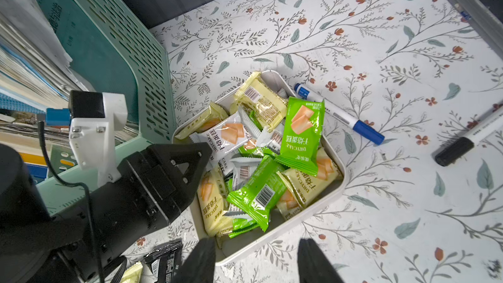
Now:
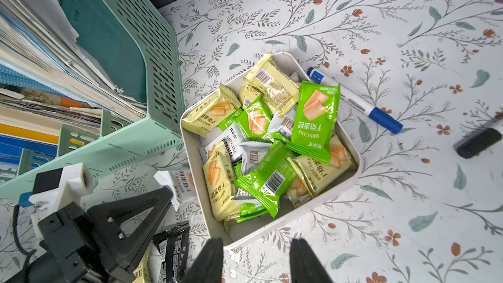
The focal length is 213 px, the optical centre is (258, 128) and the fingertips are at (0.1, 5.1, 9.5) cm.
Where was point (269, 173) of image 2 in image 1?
[258, 188]
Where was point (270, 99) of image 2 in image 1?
[259, 115]
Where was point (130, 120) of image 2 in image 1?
[121, 139]
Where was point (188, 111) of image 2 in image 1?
[180, 128]
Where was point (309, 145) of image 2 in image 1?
[297, 158]
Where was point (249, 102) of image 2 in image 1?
[239, 118]
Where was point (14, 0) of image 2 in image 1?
[10, 30]
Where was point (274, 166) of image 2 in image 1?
[263, 180]
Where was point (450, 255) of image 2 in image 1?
[434, 260]
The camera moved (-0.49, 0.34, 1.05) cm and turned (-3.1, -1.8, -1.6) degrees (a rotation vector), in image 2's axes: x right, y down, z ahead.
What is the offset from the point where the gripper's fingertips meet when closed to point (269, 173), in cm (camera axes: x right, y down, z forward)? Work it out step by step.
Match in image 1: (258, 188)
Lens distortion: small
With the camera's turn undone = (258, 188) rotated by (3.1, 1.8, 1.6) degrees = (263, 176)
Shift in x = 263 − 269 = -6 px, too small to triangulate
Estimated depth ≈ 23.7 cm
Right of the camera ≈ 1.2 cm
Down from the camera ≈ 4.7 cm
From the fingertips = (right, down, depth) − fingertips = (1.2, 4.7, 23.7) − (0.1, 5.1, 9.5) = (1.1, -0.4, 14.2) cm
Between the fingers? no
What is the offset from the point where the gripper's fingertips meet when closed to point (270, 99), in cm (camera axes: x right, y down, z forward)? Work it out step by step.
Match in image 1: (259, 115)
Lens distortion: small
With the camera's turn undone = (259, 115) rotated by (3.1, 1.8, 1.6) degrees = (266, 103)
Shift in x = 266 − 270 = -4 px, too small to triangulate
Estimated depth ≈ 28.1 cm
Right of the camera ≈ 1.6 cm
Down from the camera ≈ -3.5 cm
From the fingertips = (right, down, depth) − fingertips = (1.6, -3.5, 28.1) − (0.1, 5.1, 9.5) = (1.5, -8.6, 18.6) cm
Between the fingers? no
